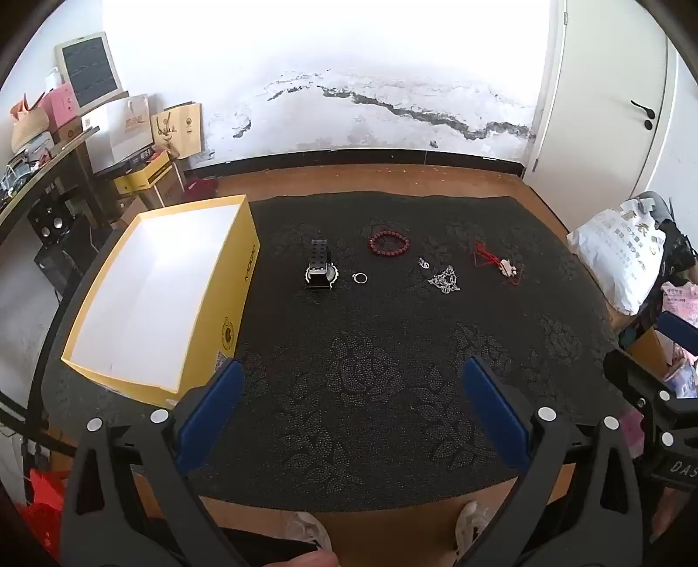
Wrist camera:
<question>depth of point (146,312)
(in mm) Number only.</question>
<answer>357</answer>
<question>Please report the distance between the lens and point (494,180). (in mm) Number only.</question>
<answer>1567</answer>
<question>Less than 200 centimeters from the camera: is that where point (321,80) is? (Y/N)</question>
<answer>Y</answer>
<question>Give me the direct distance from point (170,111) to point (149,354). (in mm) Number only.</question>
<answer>1504</answer>
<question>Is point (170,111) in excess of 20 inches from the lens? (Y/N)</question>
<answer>Y</answer>
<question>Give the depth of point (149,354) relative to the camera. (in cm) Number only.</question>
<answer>31.0</answer>
